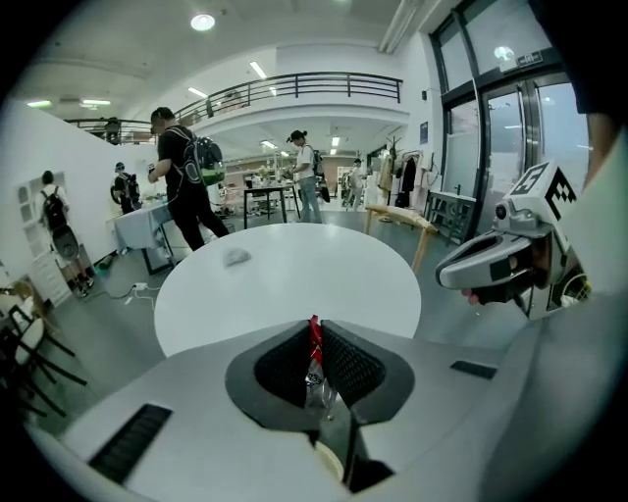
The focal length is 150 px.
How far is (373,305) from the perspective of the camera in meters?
0.200

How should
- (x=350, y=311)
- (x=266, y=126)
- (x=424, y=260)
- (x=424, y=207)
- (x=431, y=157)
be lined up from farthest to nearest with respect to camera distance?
1. (x=266, y=126)
2. (x=424, y=207)
3. (x=431, y=157)
4. (x=424, y=260)
5. (x=350, y=311)

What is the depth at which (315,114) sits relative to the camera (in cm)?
303.5

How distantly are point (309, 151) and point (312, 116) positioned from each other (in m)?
2.034

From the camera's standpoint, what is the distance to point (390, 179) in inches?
111.17

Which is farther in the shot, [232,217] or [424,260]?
[232,217]

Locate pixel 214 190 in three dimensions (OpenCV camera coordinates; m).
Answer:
(-3.148, -1.746, 3.994)

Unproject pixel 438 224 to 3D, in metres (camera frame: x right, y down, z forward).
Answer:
(2.617, -0.464, 2.582)

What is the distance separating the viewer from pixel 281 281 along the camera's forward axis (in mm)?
250

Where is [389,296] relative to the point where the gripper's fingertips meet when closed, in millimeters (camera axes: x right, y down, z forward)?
(110, 27, 104)

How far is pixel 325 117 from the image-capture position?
3.115 m

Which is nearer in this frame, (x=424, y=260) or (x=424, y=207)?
(x=424, y=260)

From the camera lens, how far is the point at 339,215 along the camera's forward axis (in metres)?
3.887

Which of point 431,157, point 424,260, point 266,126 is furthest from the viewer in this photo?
point 266,126

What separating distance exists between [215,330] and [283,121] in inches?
186.39

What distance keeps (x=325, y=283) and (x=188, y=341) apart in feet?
0.703

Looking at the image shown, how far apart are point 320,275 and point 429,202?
3151mm

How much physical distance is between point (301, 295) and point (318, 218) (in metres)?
2.647

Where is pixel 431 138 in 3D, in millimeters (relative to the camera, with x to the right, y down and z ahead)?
(2371, -2182, 2133)

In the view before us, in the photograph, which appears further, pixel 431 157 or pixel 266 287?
pixel 431 157

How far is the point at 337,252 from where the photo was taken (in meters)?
0.347

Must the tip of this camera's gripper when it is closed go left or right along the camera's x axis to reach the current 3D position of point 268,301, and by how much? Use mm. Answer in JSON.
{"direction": "left", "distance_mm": 76}

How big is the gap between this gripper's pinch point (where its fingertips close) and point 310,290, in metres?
0.123

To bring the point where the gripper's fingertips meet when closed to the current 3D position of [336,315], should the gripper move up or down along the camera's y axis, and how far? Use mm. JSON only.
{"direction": "down", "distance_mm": 40}

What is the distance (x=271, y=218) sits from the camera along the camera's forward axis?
349.5 cm

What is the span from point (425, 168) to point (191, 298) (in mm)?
3573

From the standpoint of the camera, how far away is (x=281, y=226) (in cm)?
51.8
